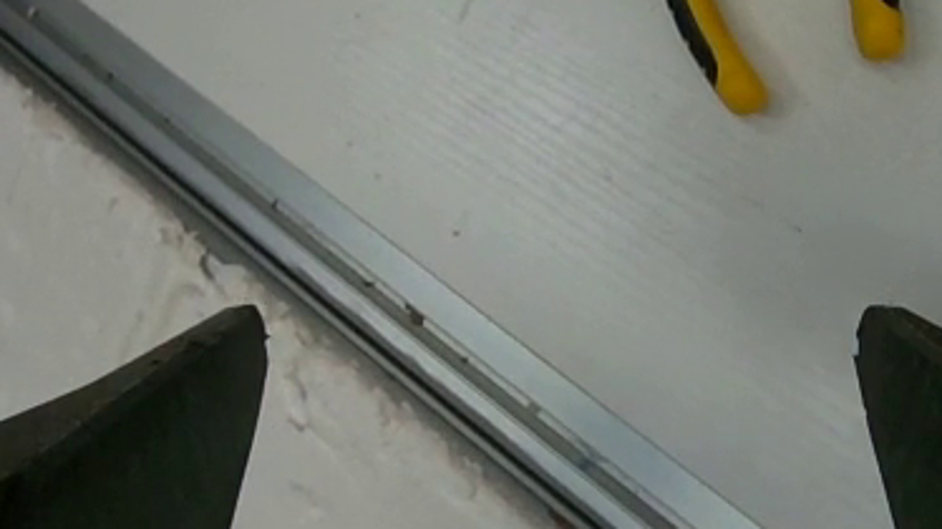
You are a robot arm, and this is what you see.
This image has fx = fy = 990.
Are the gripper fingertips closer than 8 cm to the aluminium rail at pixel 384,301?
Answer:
no
